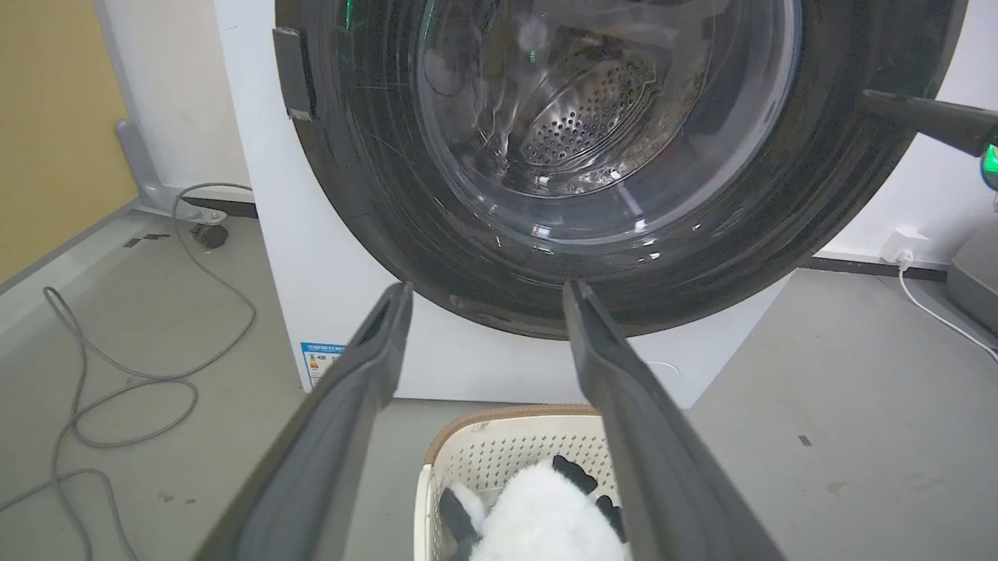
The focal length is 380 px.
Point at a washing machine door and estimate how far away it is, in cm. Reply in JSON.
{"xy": [366, 194], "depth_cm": 34.1}
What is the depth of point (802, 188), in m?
0.342
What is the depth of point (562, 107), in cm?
38.2
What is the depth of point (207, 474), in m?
0.484
